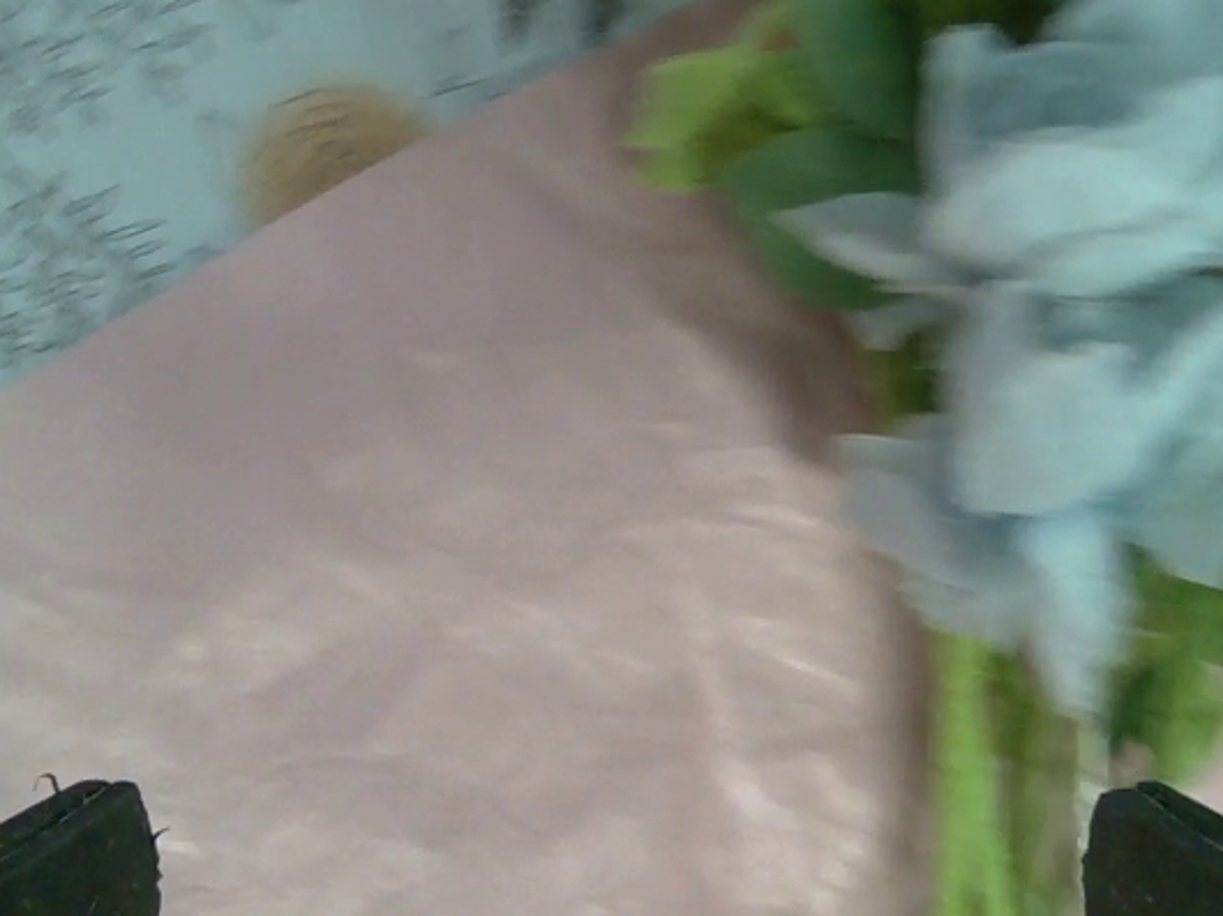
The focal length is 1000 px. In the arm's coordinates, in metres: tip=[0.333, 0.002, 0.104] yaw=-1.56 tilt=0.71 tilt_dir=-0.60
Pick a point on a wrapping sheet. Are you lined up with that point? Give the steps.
Wrapping sheet: at (379, 564)
Spot straight below the gripper: (399, 733)
Error right in the image ≈ -0.005 m
Error up in the image ≈ 0.030 m
Image right, in the arm's axes = (cos(yaw), sin(yaw)) = (cos(-1.56), sin(-1.56)) = (0.011, -1.000)
Image up, in the arm's axes = (-sin(yaw), cos(yaw)) = (1.000, 0.011)
Move = error right * image right + error up * image up = -0.005 * (0.011, -1.000) + 0.030 * (1.000, 0.011) = (0.030, 0.005) m
Goal = tip + move = (0.333, 0.002) + (0.030, 0.005) = (0.363, 0.007) m
Length of the move = sqrt(0.030^2 + 0.005^2) = 0.030 m
Lined up (within 0.02 m)? 0.030 >= 0.02, so no
